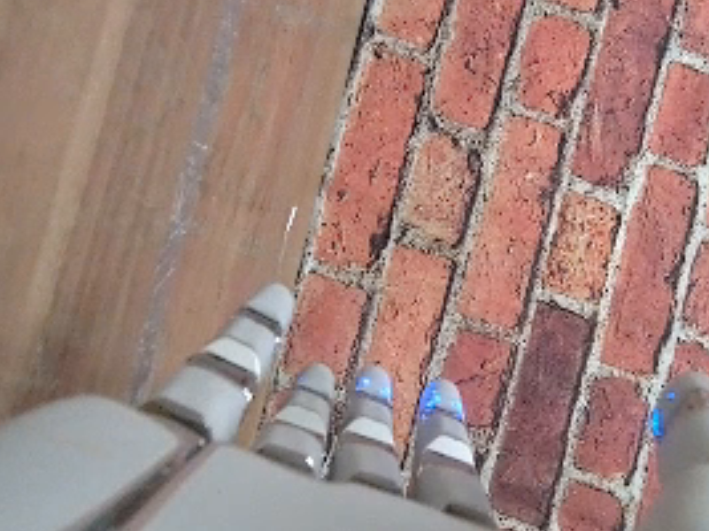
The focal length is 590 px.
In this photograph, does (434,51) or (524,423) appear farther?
(434,51)

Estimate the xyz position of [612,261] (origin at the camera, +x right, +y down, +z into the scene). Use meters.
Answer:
(0.238, -0.003, 0.520)

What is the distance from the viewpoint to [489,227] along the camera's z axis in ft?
1.73

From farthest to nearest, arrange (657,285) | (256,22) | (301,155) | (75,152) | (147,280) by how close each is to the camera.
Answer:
(657,285), (301,155), (256,22), (147,280), (75,152)

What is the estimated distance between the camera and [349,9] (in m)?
0.50

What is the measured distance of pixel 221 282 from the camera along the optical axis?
0.34 m

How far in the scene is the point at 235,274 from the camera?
368 millimetres

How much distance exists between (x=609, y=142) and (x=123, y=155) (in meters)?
0.45

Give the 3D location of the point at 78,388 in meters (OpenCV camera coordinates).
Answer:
(-0.096, 0.042, 0.219)

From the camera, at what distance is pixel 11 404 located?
7.31 inches

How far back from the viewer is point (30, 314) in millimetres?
187

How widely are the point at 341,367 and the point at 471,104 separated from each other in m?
0.25

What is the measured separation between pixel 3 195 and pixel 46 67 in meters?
0.03

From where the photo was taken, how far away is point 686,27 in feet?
1.80

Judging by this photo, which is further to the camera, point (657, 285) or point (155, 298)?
point (657, 285)

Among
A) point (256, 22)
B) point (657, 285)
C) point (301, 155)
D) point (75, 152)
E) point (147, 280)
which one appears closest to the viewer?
point (75, 152)

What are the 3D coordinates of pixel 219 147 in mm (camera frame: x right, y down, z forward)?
(-62, -50, 301)

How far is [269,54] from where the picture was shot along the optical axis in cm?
34.3

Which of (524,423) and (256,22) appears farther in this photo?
(524,423)

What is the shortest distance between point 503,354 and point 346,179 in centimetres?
20.1

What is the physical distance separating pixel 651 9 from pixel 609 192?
167 mm

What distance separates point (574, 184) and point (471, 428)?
227 mm

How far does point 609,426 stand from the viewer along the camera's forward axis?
1.630ft
